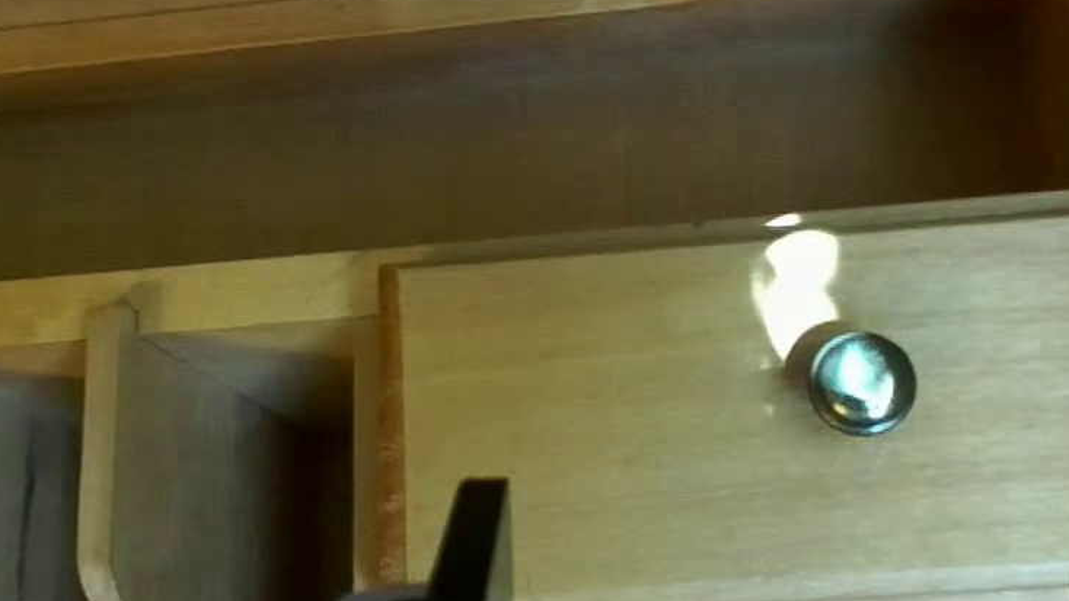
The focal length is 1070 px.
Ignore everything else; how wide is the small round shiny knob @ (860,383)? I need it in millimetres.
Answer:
Close to 22 millimetres.
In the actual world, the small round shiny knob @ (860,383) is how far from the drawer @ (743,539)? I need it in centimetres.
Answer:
4.1 centimetres
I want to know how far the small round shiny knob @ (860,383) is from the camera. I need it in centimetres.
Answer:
The small round shiny knob @ (860,383) sits about 21.9 centimetres away.
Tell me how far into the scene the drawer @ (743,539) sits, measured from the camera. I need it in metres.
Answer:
0.226 metres from the camera.
